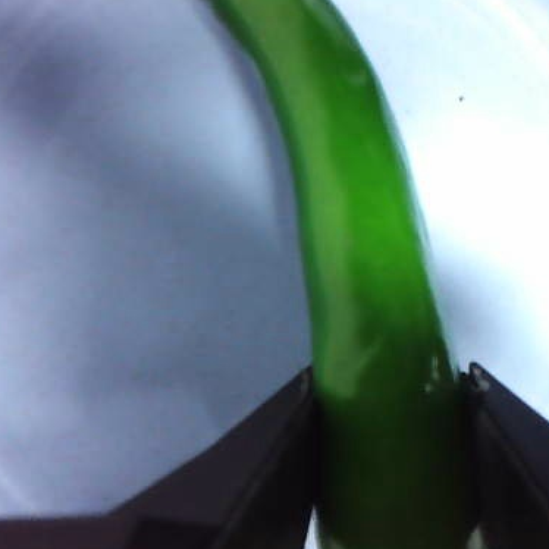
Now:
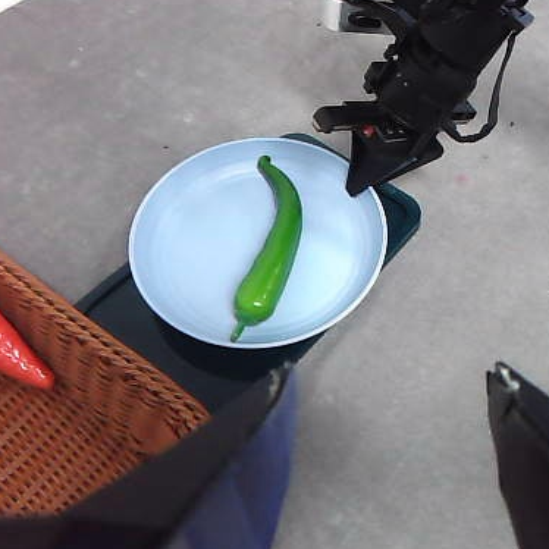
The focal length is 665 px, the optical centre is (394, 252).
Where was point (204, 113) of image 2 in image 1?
out of view
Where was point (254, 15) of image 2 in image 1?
out of view
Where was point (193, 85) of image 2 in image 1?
out of view
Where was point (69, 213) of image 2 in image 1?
out of view
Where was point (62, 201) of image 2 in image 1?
out of view
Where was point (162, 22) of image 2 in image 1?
out of view
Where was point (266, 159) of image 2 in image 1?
out of view
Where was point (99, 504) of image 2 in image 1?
on the gripper
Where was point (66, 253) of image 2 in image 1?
out of view
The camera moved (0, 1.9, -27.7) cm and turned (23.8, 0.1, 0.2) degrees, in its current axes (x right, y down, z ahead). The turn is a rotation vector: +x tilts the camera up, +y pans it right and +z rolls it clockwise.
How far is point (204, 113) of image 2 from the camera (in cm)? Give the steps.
Match in image 1: out of view, so can't triangulate
Estimated depth ≈ 64.2 cm
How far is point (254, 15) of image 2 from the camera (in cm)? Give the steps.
Match in image 1: out of view, so can't triangulate
Estimated depth ≈ 72.7 cm
